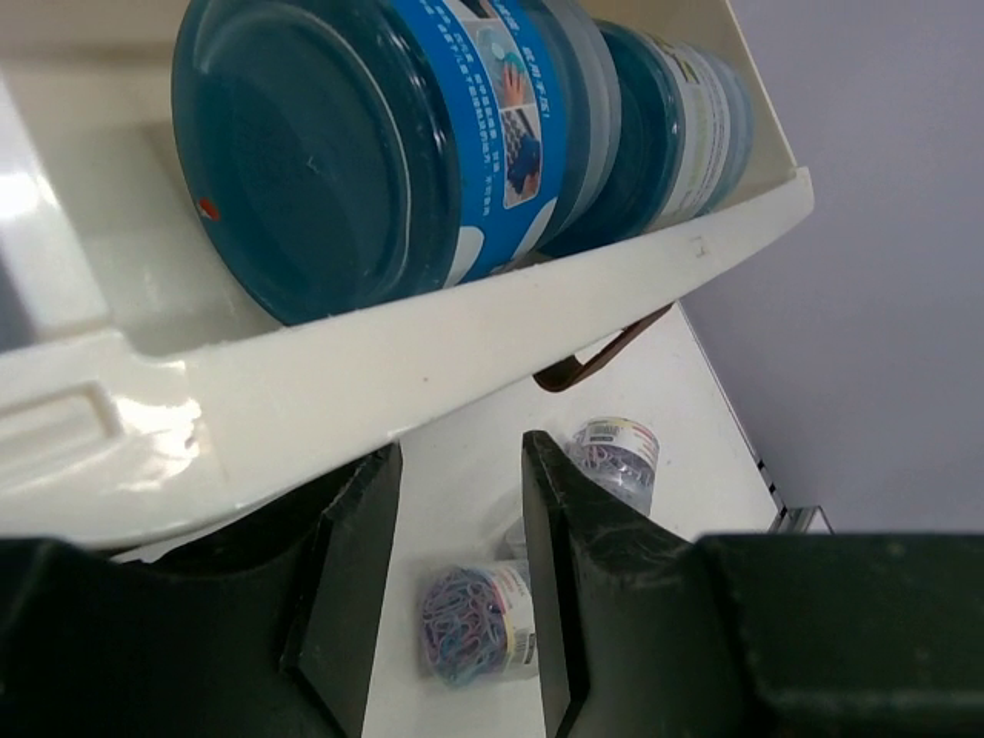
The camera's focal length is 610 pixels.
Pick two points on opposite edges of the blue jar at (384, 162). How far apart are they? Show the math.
True size ≈ 8.7 cm
Edge pixels: (182, 162), (612, 162)
Size in pixels = 612 − 182 = 430 px
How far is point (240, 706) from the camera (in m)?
0.062
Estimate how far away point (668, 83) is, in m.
0.143
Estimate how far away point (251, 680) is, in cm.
6.2
